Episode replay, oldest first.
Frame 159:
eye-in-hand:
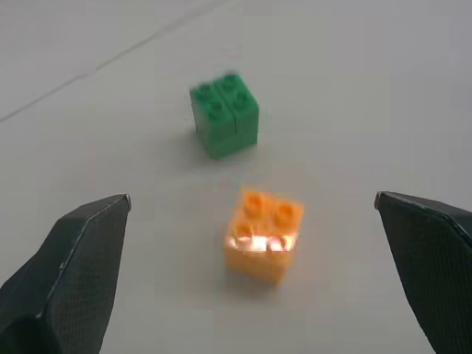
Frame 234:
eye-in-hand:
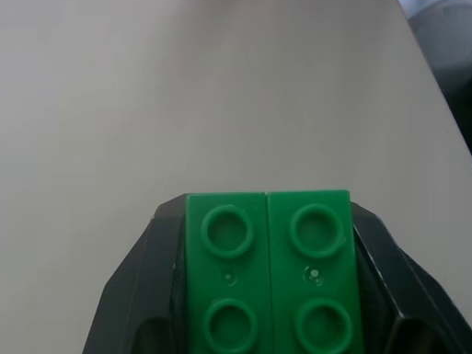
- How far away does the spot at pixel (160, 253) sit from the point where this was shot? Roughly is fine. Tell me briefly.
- It's roughly 3 inches from the lens.
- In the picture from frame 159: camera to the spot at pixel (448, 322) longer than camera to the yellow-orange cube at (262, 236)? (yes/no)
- no
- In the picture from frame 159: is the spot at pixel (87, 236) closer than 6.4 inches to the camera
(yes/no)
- yes
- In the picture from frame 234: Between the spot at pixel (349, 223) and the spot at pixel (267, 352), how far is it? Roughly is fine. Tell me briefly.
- I get 1 inch.
